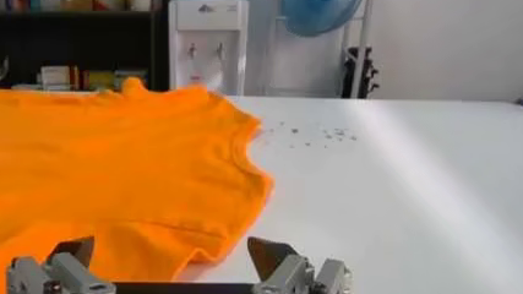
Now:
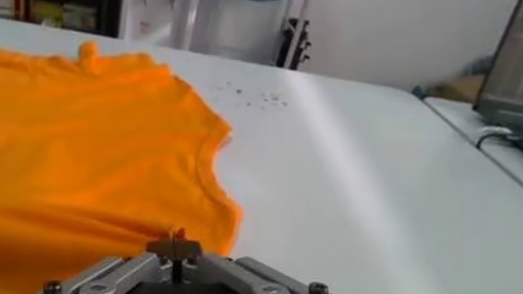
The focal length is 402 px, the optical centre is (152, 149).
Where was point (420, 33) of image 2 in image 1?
[510, 39]
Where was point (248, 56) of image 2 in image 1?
[306, 94]
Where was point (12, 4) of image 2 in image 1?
[68, 78]
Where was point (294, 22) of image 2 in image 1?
[355, 51]
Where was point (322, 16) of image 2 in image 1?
[385, 42]
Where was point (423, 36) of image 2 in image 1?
[514, 42]
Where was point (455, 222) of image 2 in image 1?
out of view
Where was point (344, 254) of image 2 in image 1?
out of view
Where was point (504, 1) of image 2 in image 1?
out of view
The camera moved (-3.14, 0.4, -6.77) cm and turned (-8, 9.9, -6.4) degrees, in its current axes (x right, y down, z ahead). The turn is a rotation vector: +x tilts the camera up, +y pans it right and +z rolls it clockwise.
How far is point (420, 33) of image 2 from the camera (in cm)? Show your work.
Same point in image 1: (510, 39)
Lens distortion: small
Corrected for the turn = (510, 39) rotated by (8, -9.9, 6.4) degrees = (423, 29)
Parallax in y = 29 − 33 = -4 px, too small to triangulate
Depth ≈ 193.2 cm
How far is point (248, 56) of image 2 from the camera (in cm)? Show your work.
Same point in image 1: (306, 94)
Lens distortion: small
Corrected for the turn = (306, 94) rotated by (8, -9.9, 6.4) degrees = (242, 53)
Parallax in x = 242 − 248 = -6 px, too small to triangulate
Depth ≈ 203.3 cm
